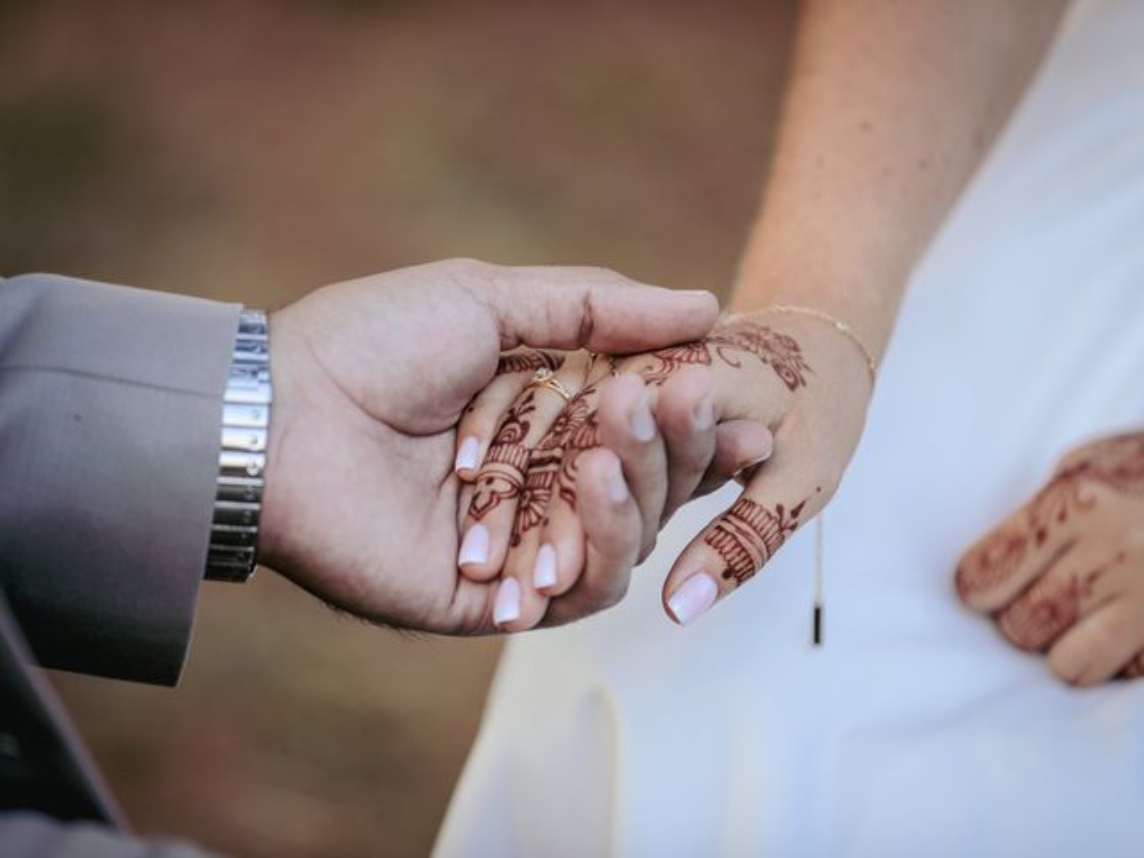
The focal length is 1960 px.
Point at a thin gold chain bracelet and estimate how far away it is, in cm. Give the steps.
Location: (821, 319)
Edge pixels: (735, 313), (876, 361)
Apparent size = sqrt((876 - 735)^2 + (361 - 313)^2) = 149 px
Actual size ≈ 4.2 cm
Depth = focal length * actual size / apparent size = 1960 * 4.2 / 149 = 55.2 cm
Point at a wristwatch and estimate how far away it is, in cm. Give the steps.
Location: (242, 453)
Edge pixels: (231, 581), (256, 310)
Apparent size = sqrt((256 - 231)^2 + (581 - 310)^2) = 272 px
Actual size ≈ 6.8 cm
Depth = focal length * actual size / apparent size = 1960 * 6.8 / 272 = 49.0 cm
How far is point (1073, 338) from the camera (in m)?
0.583
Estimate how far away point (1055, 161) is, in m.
0.619
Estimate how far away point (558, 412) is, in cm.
52.0
